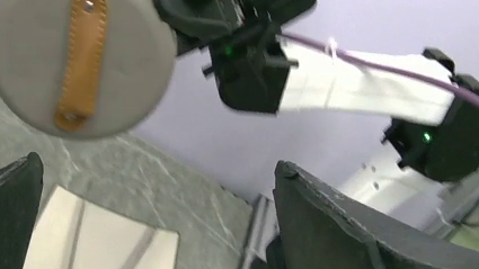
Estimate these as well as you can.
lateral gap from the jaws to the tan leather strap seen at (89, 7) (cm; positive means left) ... 4.0
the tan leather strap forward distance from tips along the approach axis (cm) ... 10.8
